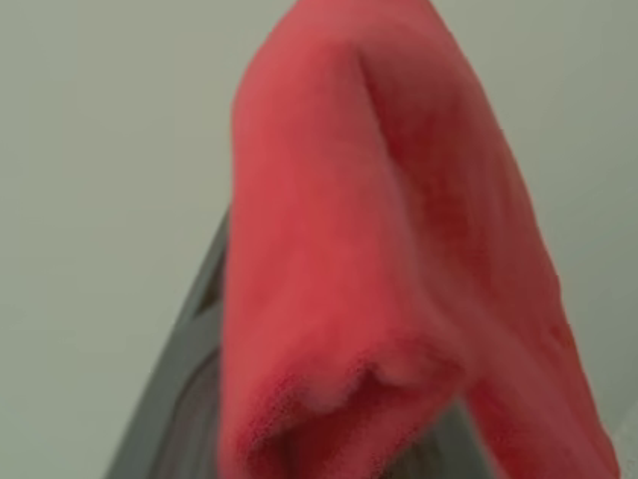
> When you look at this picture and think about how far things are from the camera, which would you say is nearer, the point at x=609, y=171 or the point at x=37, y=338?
the point at x=37, y=338
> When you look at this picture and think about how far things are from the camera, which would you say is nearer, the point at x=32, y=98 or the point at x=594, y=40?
the point at x=32, y=98
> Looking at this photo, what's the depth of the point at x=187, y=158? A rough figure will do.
around 51 centimetres
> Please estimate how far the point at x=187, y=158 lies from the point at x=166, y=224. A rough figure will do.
around 5 centimetres
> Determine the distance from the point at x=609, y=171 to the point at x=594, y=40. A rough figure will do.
around 11 centimetres
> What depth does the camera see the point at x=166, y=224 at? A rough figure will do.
around 52 centimetres
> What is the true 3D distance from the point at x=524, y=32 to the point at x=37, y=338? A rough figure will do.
around 42 centimetres
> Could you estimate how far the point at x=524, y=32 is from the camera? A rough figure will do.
around 56 centimetres
